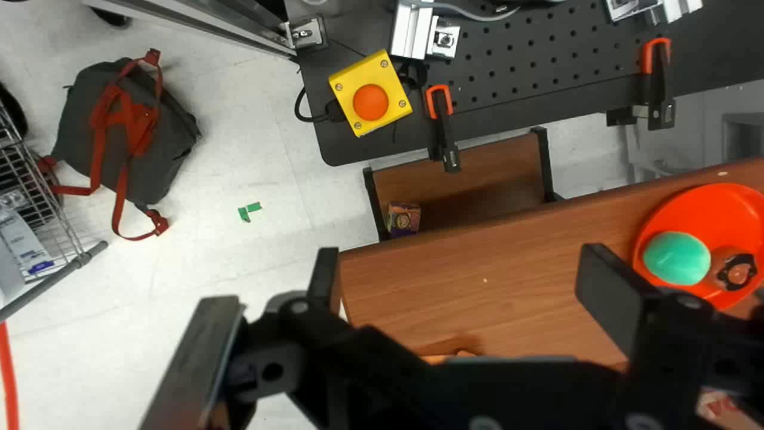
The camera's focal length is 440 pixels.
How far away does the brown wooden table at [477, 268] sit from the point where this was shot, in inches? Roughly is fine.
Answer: 22 inches.
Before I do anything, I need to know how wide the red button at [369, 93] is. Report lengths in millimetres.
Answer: 43 millimetres.
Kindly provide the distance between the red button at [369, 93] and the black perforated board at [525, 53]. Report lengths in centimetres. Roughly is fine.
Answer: 19 centimetres.
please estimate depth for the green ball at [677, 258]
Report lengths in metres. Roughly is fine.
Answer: 0.53 metres.
